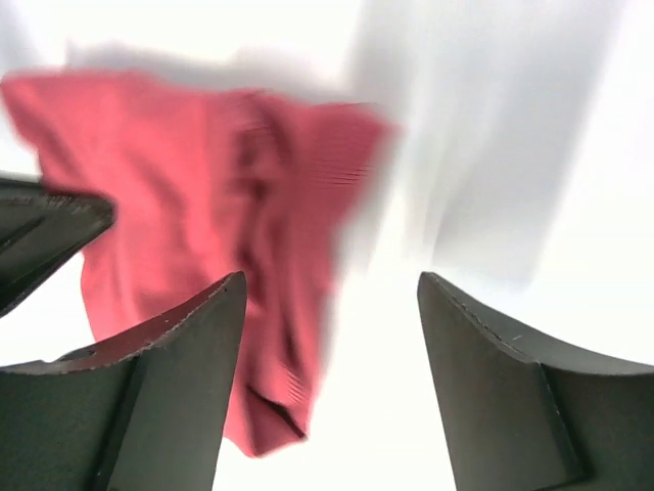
> Looking at this photo, what's the depth of the point at column 216, row 18 in mm? A rough figure will do. Tell me briefly.
Looks like 177 mm.
> Looking at this photo, what's the depth of the point at column 482, row 81 in mm? A rough figure will do. Tell me briefly.
Looks like 145 mm.
> Looking at this photo, what's the depth of the point at column 20, row 313 in mm? A rough figure will do. Tell me briefly.
Looks like 336 mm.
> Looking at this photo, what's the depth of the point at column 471, row 337 in mm? A rough figure will do. Tell me briefly.
Looks like 99 mm.
> Looking at this photo, what's the depth of the point at column 364, row 413 in mm? A rough figure will do. Tell me briefly.
Looks like 224 mm.
